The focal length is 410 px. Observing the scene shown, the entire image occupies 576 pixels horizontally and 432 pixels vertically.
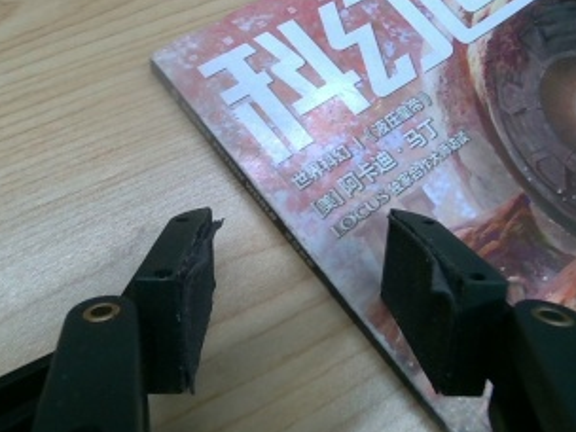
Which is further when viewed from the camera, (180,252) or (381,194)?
(381,194)

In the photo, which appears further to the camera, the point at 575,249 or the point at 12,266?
the point at 575,249

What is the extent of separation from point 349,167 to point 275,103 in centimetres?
3.1

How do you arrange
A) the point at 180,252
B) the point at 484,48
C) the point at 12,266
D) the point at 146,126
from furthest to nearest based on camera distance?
the point at 484,48
the point at 146,126
the point at 12,266
the point at 180,252

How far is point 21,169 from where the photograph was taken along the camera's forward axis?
0.108 meters

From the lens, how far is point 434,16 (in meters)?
0.154

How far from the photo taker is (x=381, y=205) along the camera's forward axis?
122mm

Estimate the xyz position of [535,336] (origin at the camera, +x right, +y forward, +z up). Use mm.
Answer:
(36, 63, -18)

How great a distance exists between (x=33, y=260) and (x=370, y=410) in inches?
3.67

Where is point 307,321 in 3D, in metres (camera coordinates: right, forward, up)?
(0.005, 0.110, -0.028)

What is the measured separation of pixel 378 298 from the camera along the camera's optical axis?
11.2 centimetres

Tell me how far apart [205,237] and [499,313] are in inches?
2.19

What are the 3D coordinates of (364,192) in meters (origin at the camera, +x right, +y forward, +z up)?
(0.022, 0.123, 0.007)

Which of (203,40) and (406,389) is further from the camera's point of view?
(203,40)

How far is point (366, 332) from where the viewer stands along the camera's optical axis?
110 millimetres

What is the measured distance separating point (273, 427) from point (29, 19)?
14.2 cm

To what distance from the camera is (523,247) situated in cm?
12.5

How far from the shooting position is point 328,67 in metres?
0.138

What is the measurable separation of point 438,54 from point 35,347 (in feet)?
0.502

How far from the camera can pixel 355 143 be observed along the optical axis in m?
0.129

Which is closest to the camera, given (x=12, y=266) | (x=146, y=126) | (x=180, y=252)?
(x=180, y=252)

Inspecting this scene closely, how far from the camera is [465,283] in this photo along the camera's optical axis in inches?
2.75

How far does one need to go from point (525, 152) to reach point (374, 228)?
0.062 metres
